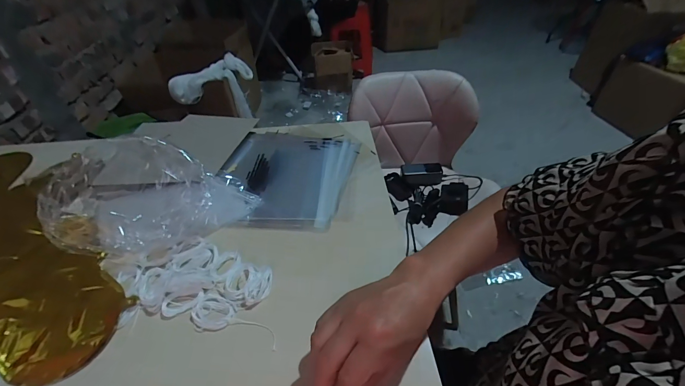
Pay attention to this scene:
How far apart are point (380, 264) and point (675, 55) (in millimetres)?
2434

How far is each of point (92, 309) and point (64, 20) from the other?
145.1 centimetres

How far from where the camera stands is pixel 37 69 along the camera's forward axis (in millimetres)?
1102

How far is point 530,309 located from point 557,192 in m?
1.060

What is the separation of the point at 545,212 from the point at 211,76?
4.971ft

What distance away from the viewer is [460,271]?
321 millimetres

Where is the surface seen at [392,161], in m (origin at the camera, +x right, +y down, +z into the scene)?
(0.177, -0.109, 1.095)

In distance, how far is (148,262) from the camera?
0.403 m

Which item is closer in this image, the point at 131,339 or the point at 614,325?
the point at 614,325

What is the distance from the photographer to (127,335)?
33.6 cm

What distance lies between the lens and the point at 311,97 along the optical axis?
2.373 m

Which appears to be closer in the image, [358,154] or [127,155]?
[127,155]

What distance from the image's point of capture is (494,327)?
1.145 metres

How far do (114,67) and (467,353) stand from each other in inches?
69.60

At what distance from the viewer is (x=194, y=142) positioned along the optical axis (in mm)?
636

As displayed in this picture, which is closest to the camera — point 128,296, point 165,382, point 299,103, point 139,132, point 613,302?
point 613,302

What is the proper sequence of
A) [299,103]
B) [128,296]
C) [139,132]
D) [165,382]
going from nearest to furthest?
[165,382] < [128,296] < [139,132] < [299,103]

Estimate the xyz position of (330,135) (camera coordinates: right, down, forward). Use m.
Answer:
(-0.024, -0.115, 0.620)

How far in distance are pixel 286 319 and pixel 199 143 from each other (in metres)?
0.445

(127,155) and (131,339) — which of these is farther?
(127,155)

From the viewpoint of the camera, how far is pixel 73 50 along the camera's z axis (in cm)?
126.6

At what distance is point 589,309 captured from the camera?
0.194 metres

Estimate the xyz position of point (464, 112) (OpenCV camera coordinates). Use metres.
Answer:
(0.410, -0.270, 1.042)
